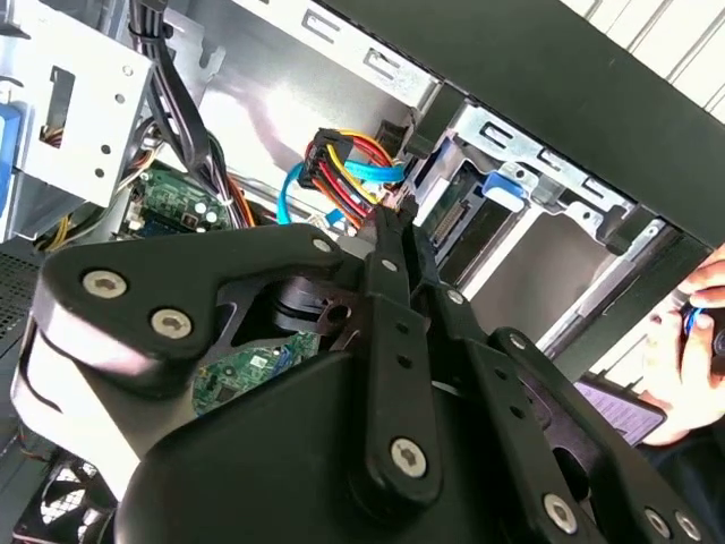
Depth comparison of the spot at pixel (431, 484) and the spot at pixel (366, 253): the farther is the spot at pixel (366, 253).
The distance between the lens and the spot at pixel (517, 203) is 17.7 centimeters.
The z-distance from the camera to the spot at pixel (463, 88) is 14.6 centimeters.
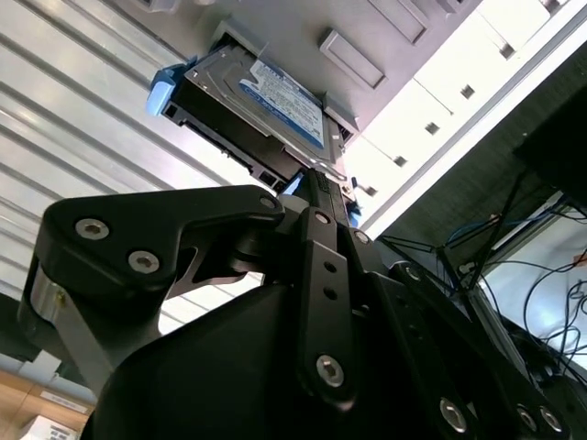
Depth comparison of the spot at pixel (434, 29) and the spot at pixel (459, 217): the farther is the spot at pixel (459, 217).
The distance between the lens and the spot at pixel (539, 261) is 124.0 centimeters.
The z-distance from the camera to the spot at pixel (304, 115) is 22.8 centimeters.
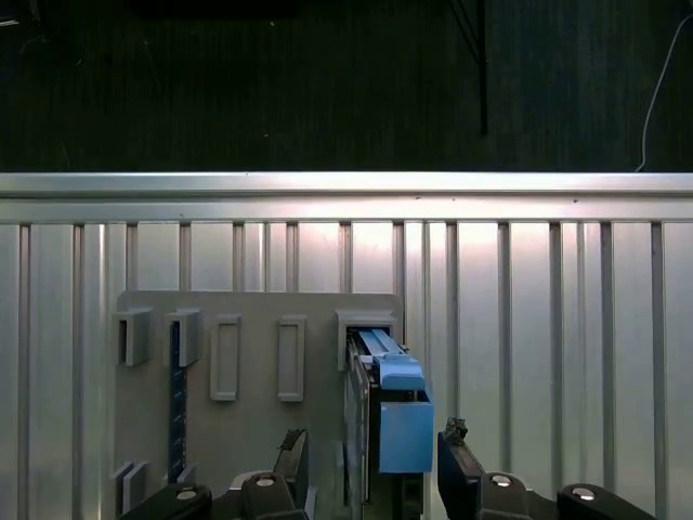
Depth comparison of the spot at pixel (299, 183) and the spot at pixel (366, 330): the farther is the spot at pixel (299, 183).
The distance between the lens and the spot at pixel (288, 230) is 32.1 centimeters.
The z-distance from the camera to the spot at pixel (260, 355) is 30.5 centimeters.
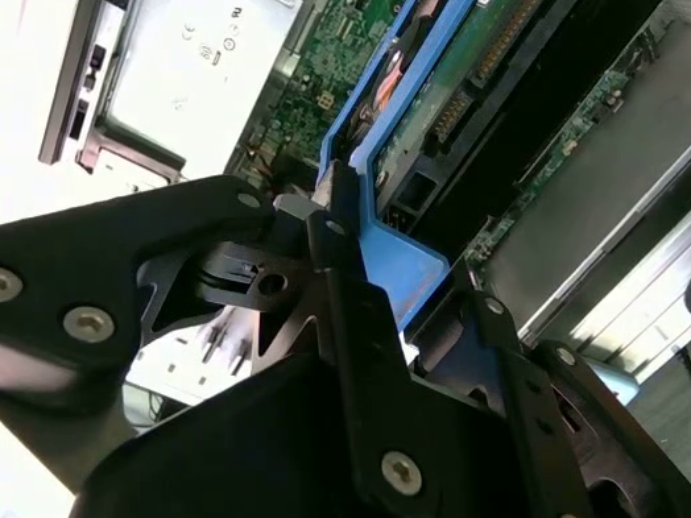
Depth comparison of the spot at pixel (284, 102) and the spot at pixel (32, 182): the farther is the spot at pixel (284, 102).
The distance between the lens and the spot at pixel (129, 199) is 9.2 centimeters.
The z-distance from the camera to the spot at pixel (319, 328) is 8.8 centimeters.
